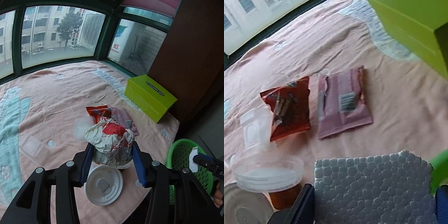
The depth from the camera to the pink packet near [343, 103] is 0.34m.
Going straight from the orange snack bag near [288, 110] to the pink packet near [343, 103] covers 0.08m.
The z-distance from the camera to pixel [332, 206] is 0.11m.
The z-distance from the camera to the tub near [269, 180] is 0.27m.
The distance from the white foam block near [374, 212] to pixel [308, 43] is 0.52m.
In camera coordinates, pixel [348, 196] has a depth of 0.11m.
